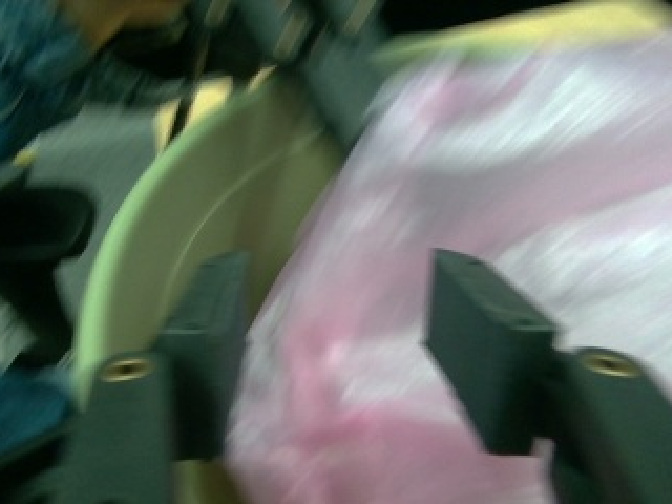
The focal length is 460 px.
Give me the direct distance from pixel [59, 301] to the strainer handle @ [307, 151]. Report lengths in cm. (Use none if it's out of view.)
none
what is distance between pixel [280, 66] and pixel [511, 385]
Report lengths in cm.
11.4 centimetres
